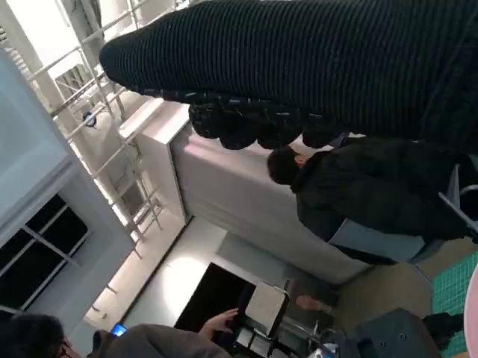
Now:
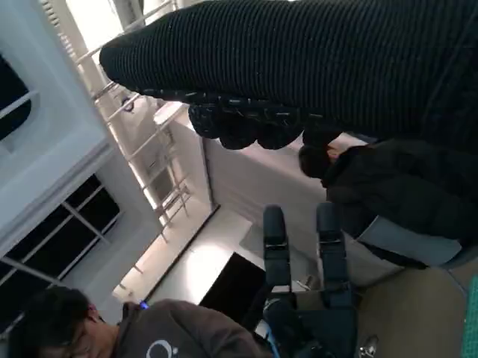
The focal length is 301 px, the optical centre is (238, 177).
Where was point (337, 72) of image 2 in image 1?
on the gripper
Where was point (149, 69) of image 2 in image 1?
on the gripper
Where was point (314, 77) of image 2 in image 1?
on the gripper
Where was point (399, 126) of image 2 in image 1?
on the gripper
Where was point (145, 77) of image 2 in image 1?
on the gripper
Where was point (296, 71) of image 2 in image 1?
on the gripper
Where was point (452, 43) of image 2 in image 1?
on the gripper
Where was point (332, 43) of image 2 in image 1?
on the gripper
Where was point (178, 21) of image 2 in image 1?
on the gripper
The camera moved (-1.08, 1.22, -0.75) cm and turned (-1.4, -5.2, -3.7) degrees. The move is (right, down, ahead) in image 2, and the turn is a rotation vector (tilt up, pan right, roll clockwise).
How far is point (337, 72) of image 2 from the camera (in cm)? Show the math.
In image 1: it moves with the camera, so can't triangulate
Estimated depth ≈ 6.2 cm
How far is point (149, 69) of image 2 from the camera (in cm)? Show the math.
In image 1: it moves with the camera, so can't triangulate
Estimated depth ≈ 8.0 cm
